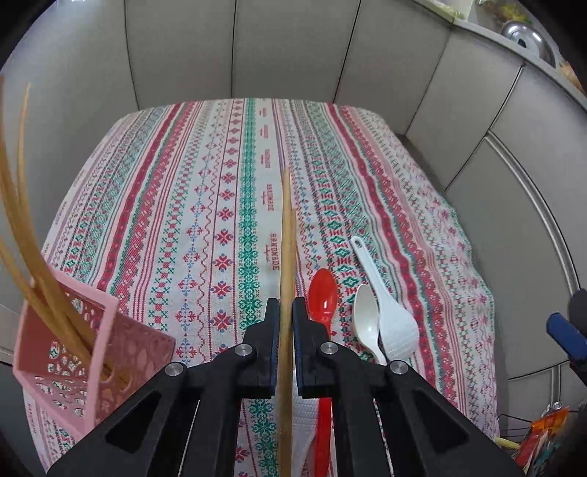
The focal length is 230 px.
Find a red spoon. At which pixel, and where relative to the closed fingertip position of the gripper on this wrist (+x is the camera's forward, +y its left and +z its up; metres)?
(323, 297), offset (0.057, -0.031, -0.008)

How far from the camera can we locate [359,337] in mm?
168

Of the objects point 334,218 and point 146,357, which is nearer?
point 146,357

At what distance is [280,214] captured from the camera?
24.1 centimetres

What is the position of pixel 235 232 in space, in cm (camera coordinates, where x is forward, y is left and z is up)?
(22.2, 5.1, 1.6)

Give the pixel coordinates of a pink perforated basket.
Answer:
[92,352]

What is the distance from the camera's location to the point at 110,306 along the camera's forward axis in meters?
0.072

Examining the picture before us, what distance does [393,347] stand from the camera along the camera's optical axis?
17.0cm

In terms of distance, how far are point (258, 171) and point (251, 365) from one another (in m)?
0.242

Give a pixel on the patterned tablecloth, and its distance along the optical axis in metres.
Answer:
(206, 206), 0.235 metres

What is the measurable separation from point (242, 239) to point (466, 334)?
28.1 cm

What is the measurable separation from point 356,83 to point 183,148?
0.769 meters

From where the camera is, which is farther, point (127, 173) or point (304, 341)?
point (127, 173)

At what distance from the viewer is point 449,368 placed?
0.168 m

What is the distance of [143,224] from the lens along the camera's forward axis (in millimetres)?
213

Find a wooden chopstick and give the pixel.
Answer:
(286, 235)

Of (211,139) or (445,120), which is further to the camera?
(445,120)

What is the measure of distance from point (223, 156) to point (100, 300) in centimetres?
25.3

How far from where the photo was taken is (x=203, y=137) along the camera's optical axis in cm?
29.7

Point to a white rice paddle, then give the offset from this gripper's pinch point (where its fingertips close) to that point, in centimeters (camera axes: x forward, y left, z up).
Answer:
[396, 323], offset (5.1, -10.1, -3.5)

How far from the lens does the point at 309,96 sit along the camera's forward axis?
0.734m

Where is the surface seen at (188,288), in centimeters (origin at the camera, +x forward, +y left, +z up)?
(18.3, 8.6, -3.6)

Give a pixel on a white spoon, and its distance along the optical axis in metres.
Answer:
[367,312], 0.179 metres
